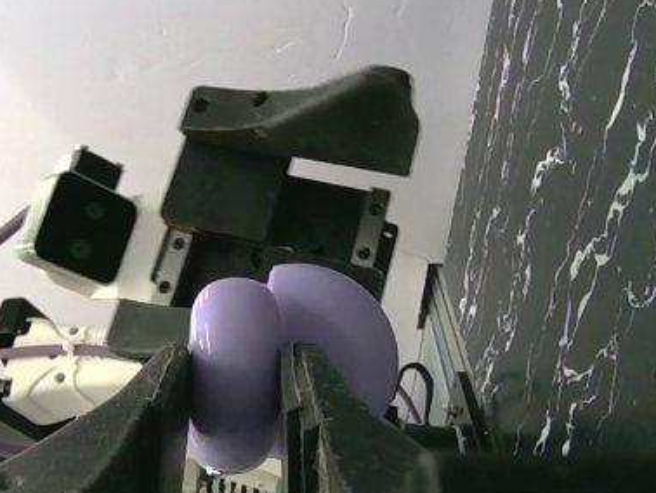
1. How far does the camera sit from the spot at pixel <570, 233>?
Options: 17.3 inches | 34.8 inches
17.3 inches
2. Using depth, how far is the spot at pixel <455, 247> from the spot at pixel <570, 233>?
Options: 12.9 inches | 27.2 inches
12.9 inches
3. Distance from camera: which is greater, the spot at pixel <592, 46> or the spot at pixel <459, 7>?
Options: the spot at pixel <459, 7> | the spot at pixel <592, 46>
the spot at pixel <459, 7>
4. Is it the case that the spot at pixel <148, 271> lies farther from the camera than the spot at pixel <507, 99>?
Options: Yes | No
No
